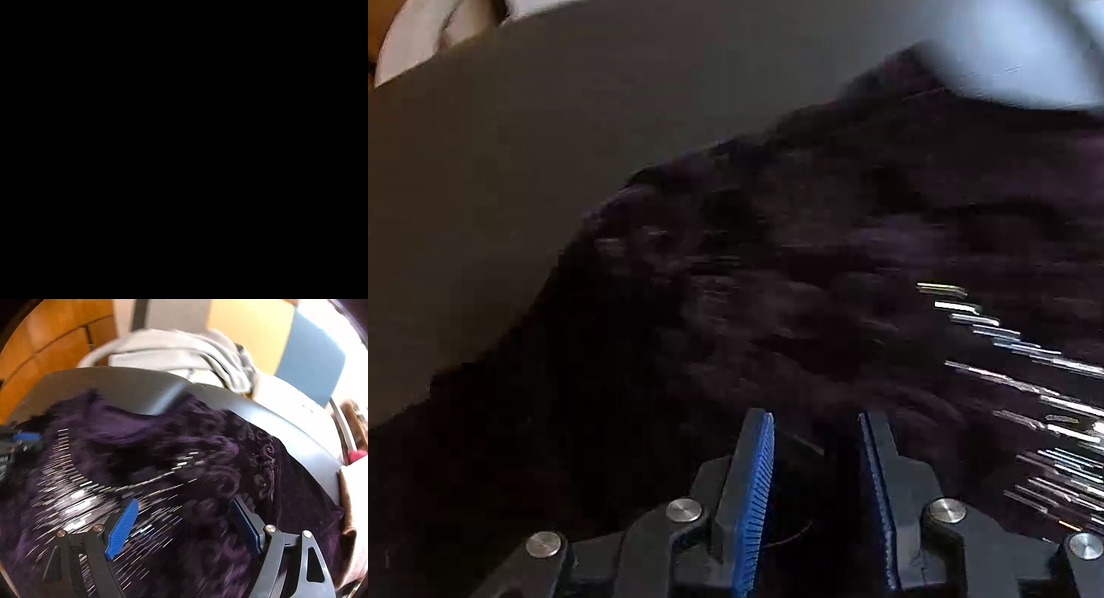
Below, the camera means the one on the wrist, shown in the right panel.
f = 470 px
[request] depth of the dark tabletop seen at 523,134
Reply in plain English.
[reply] The dark tabletop seen at 523,134 sits about 0.189m away.
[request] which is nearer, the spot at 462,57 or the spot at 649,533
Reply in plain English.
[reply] That would be the spot at 649,533.
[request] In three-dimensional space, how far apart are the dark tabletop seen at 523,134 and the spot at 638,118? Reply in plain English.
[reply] It's about 0.059m.
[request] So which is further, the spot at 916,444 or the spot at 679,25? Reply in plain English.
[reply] The spot at 679,25 is more distant.
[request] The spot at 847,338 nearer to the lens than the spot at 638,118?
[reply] Yes
